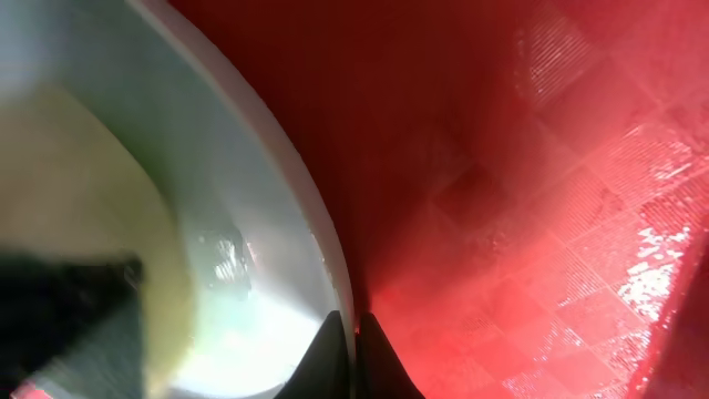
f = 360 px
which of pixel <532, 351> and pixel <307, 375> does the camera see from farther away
Pixel <532, 351>.
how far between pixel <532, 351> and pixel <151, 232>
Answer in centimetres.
10.7 centimeters.
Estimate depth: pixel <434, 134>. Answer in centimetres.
7.0 centimeters.
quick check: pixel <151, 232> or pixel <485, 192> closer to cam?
Pixel <485, 192>.
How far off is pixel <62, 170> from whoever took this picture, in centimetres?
9.8 centimeters.
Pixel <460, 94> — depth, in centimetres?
6.5 centimeters.
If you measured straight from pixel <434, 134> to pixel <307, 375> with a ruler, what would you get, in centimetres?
5.0 centimeters.
